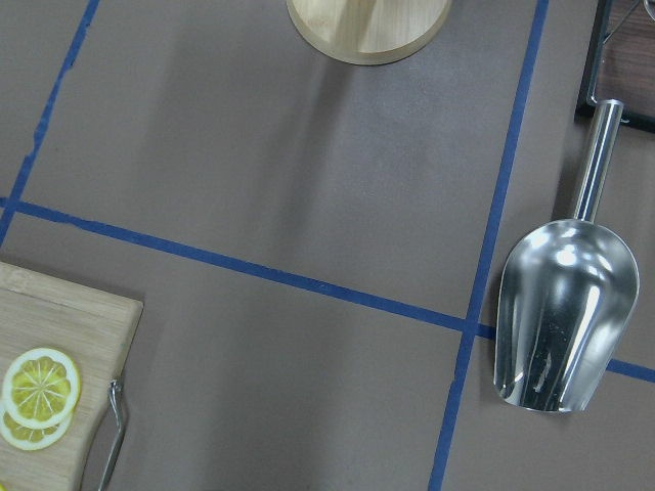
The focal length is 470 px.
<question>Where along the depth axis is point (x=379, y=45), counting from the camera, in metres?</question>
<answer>0.412</answer>
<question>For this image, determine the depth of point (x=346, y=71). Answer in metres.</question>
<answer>0.419</answer>
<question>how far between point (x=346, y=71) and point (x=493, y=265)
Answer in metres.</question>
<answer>0.211</answer>
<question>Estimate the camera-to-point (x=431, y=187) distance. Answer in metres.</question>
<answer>0.399</answer>
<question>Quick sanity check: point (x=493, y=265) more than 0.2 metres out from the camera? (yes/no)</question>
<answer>Yes.</answer>
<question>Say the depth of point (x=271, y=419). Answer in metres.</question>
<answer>0.371</answer>
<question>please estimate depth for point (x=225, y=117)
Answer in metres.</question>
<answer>0.414</answer>
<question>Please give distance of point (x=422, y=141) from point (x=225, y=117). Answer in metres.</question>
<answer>0.172</answer>
